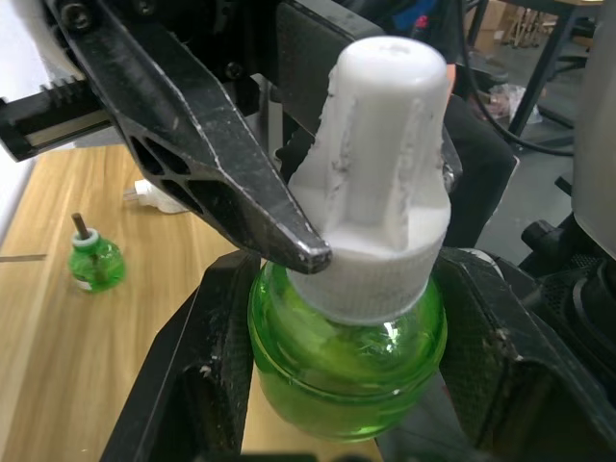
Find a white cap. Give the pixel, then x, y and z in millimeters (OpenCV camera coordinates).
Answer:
(380, 163), at (10, -9, 54)

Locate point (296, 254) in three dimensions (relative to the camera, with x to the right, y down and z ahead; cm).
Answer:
(-0.2, 0.4, 5.8)

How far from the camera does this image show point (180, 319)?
6.6cm

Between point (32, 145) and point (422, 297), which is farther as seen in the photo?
point (32, 145)

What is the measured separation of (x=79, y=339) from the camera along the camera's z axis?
0.294 metres

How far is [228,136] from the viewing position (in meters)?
0.061

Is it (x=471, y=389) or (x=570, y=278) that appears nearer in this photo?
(x=471, y=389)

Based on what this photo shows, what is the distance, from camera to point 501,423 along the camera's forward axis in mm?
62

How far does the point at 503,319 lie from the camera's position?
0.062 metres

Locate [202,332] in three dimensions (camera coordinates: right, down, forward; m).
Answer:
(-0.018, 0.017, 0.063)

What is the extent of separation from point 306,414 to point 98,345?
27.8 cm

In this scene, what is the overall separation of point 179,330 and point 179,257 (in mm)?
320

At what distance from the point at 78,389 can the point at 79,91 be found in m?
0.245

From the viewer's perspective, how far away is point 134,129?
0.066 m

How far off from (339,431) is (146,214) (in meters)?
0.396

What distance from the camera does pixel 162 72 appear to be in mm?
63

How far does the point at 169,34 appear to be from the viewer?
2.73 inches
